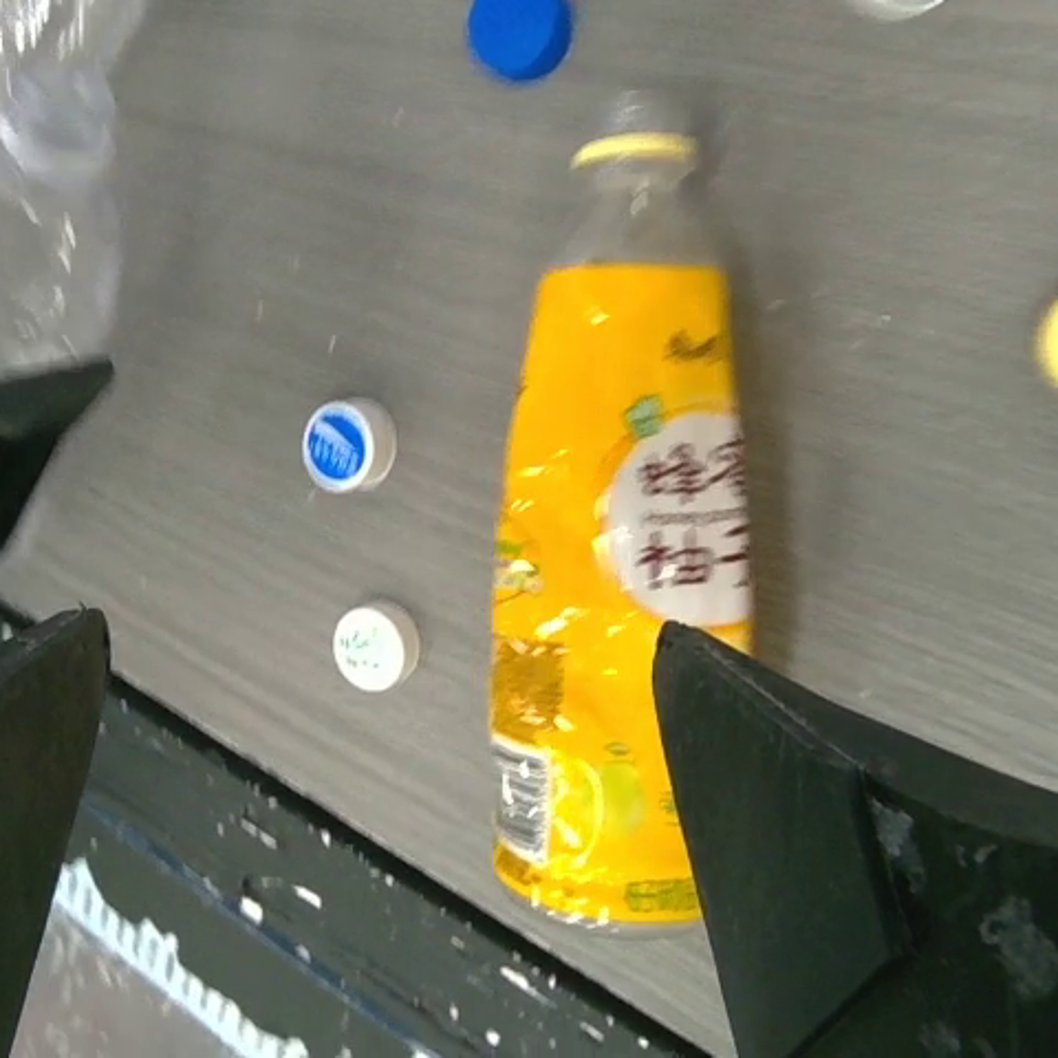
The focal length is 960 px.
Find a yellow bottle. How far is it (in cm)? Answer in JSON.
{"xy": [624, 530], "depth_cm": 23.9}
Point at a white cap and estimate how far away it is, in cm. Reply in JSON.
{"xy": [378, 638], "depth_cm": 33.6}
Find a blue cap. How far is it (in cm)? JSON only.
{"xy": [534, 45], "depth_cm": 27.5}
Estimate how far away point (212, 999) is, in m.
0.42
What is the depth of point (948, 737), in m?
0.26
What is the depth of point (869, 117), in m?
0.24
